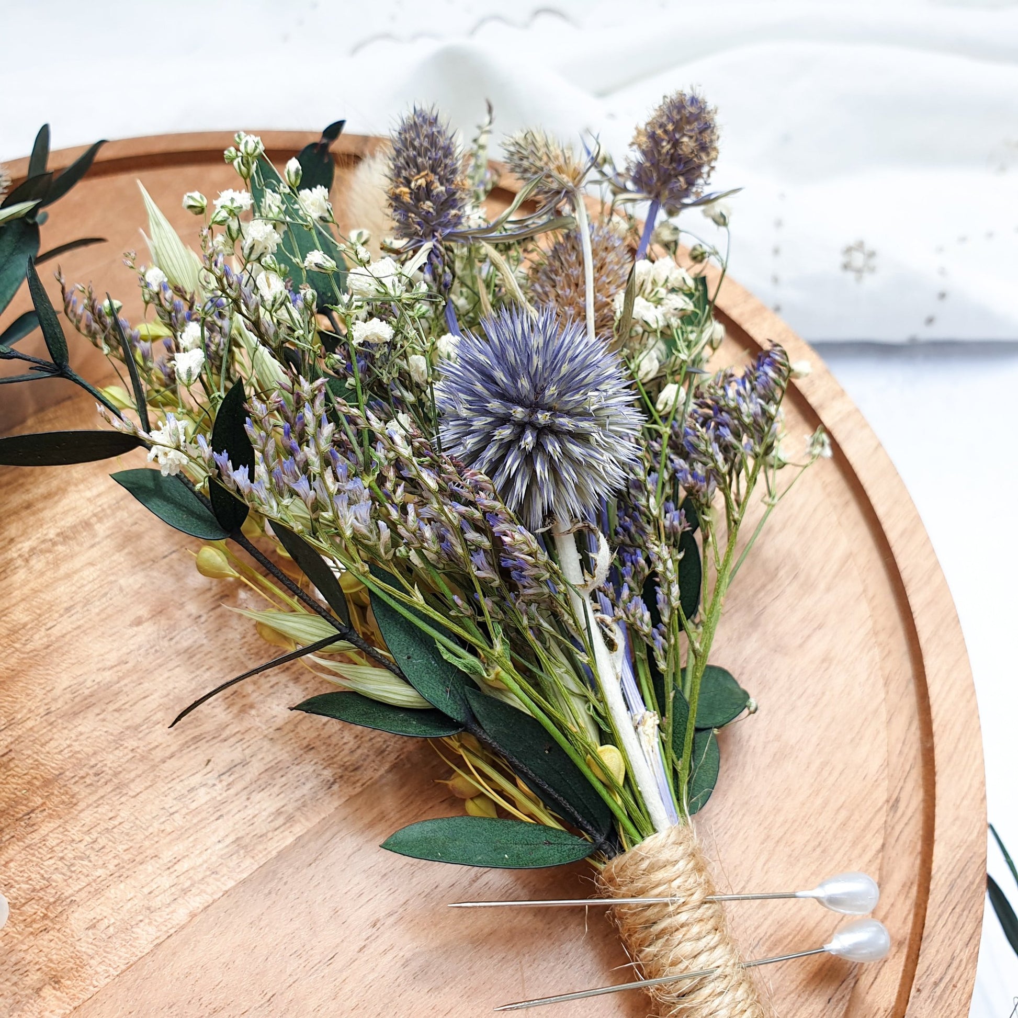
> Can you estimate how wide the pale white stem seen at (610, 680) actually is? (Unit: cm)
Approximately 0.3 centimeters.
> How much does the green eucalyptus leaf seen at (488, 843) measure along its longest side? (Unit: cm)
That's around 3.0 centimeters.
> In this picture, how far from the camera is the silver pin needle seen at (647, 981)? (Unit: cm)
About 19.6 centimeters from the camera.
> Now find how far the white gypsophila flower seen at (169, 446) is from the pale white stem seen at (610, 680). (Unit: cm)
About 7.3 centimeters, straight-line.
